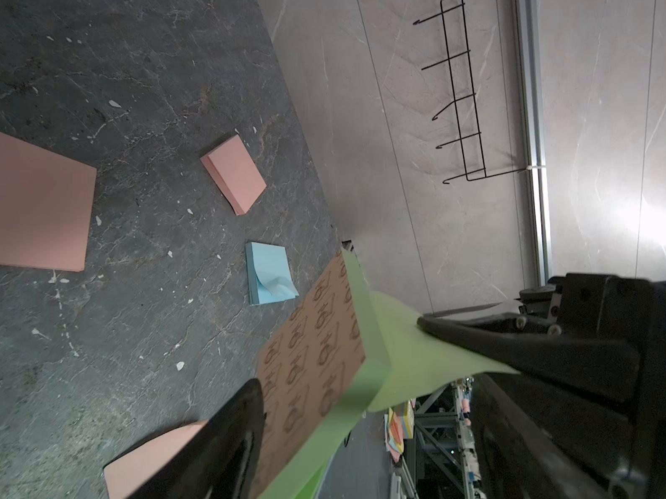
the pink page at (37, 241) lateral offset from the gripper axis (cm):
21.3 to the left
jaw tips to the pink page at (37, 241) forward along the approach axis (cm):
9.8
